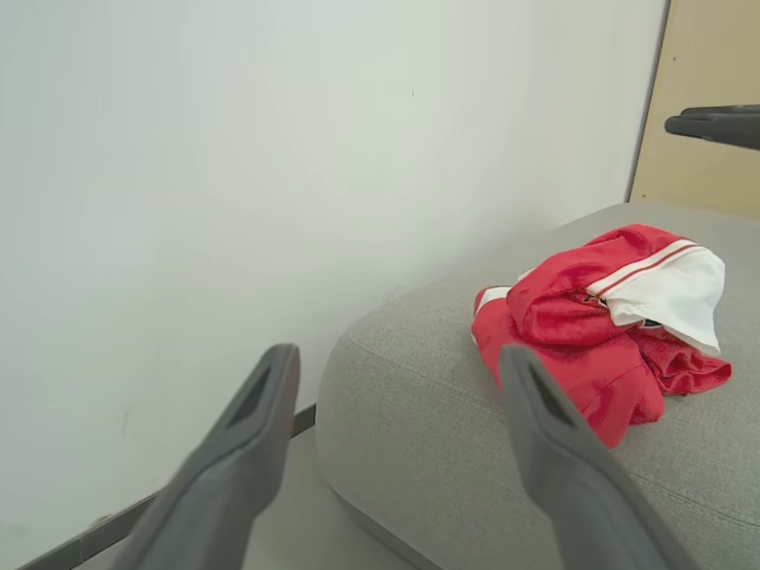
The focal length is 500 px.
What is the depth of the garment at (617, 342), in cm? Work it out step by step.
Actual span ≈ 17.2 cm
Endpoints: (572, 250), (655, 420)
Span in the image = √((655 − 572)² + (420 − 250)²) = 189 px
Depth = focal length × actual span ÷ span in the image = 500 × 17.2 ÷ 189 = 45.5 cm
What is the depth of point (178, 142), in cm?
66.2
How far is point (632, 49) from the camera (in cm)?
158.6
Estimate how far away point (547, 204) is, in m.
1.507
